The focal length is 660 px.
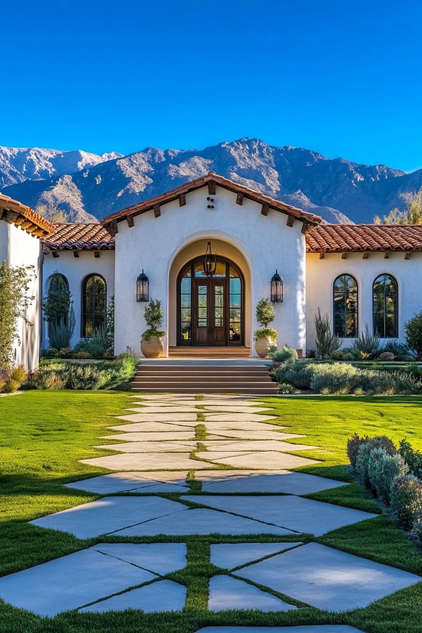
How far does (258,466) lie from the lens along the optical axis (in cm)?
690

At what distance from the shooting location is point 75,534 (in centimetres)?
452

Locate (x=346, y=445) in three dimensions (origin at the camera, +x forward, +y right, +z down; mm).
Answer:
(7656, 1579, 1502)

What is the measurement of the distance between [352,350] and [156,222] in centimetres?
737

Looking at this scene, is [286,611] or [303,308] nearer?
[286,611]

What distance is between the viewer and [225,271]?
2241 centimetres

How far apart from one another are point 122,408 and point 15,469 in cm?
529

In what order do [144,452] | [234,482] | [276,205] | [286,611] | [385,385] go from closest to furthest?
[286,611]
[234,482]
[144,452]
[385,385]
[276,205]

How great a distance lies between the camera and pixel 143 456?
745 cm

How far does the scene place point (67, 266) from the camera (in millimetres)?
22703

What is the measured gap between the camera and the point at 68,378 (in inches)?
617

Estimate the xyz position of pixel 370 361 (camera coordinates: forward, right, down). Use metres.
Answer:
(19.42, 4.71, 1.33)

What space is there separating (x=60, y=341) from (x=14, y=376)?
7.36 metres

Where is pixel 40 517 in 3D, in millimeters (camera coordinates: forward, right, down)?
(4969, -1287, 1518)

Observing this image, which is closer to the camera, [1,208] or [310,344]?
[1,208]

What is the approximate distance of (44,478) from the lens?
246 inches

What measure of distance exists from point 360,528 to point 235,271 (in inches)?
708

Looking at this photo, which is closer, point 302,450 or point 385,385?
point 302,450

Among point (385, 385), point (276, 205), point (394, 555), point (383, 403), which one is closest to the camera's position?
point (394, 555)

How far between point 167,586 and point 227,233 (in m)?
17.1

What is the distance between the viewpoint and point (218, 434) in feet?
29.6

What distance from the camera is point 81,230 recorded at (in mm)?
24688

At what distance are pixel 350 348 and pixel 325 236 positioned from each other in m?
4.30
